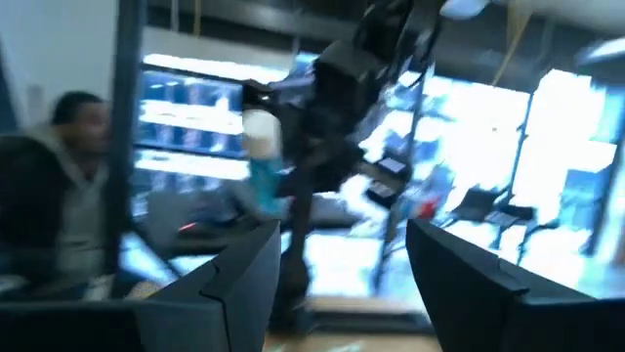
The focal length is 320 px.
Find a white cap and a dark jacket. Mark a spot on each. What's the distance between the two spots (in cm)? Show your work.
White cap: at (261, 123), depth ≈ 18.6 cm
Dark jacket: at (35, 180), depth ≈ 105.7 cm
Difference in the image plane ≈ 92.5 cm
Depth difference = 105.7 − 18.6 = 87.1 cm
Total distance = √(difference in the image plane² + depth difference²) = √(92.5² + 87.1²) = 127.1 cm
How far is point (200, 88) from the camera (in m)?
3.490
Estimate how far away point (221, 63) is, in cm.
342.8
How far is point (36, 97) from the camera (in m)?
2.904
